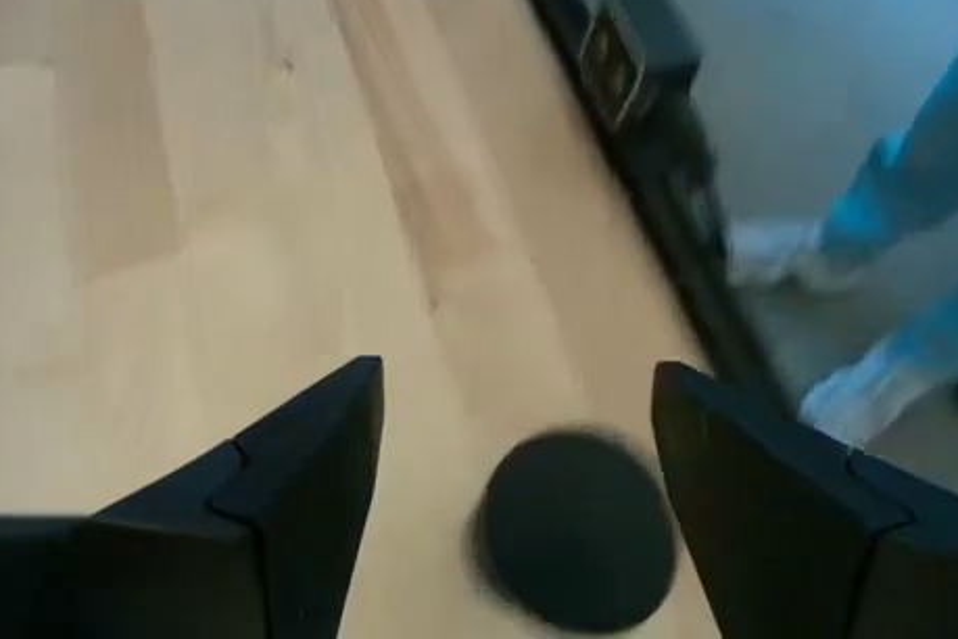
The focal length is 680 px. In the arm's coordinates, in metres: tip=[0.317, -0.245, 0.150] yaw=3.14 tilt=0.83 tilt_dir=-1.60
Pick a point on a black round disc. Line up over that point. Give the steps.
Black round disc: pixel (572, 527)
Going straight down, the gripper lands at: (491, 461)
Gap right in the image ≈ 0.018 m
Gap up in the image ≈ -0.014 m
Image right, in the arm's axes = (cos(yaw), sin(yaw)) = (cos(3.14), sin(3.14)) = (-1.000, 0.002)
Image up, in the arm's axes = (-sin(yaw), cos(yaw)) = (-0.002, -1.000)
Move = gap right × image right + gap up × image up = 0.018 × (-1.000, 0.002) + (-0.014) × (-0.002, -1.000) = (-0.018, 0.014) m
New position = tip + move = (0.317, -0.245) + (-0.018, 0.014) = (0.299, -0.231) m
Length of the move = √((-0.018)² + 0.014²) = 0.023 m
Lined up to begin with (within 0.02 m)? 0.023 ≥ 0.02, so no
